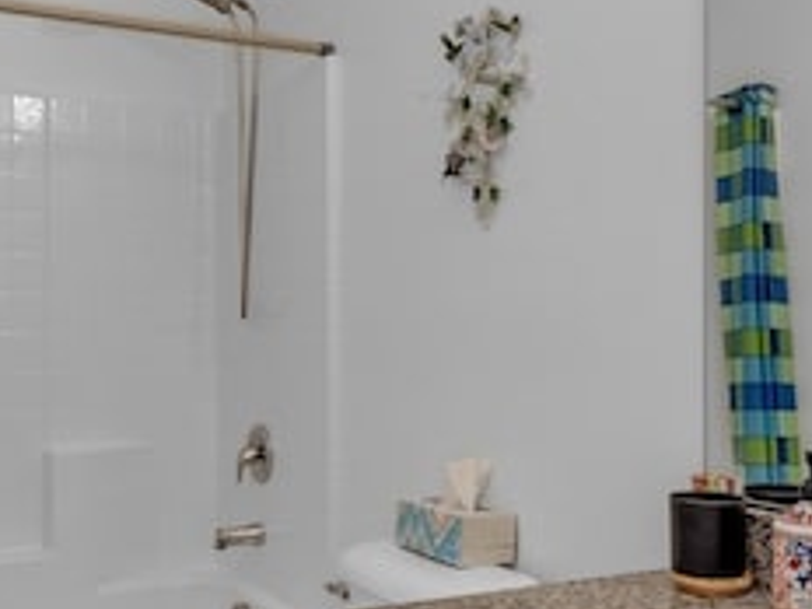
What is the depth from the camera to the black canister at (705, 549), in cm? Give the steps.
Edges: (710, 490), (710, 596)
Real span across the line of sight ≈ 12.8 cm
Span in the image = 596 - 490 = 106 px
Focal length ≈ 1010 px
Distance = focal length * real span / span in the image = 1010 * 12.8 / 106 = 122.0 cm
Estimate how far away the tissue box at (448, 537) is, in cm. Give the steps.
Edges: (394, 523), (518, 546)
Real span across the line of sight ≈ 21.5 cm
Span in the image = sqrt((518 - 394)^2 + (546 - 523)^2) = 126 px
Distance = focal length * real span / span in the image = 1010 * 21.5 / 126 = 172.3 cm
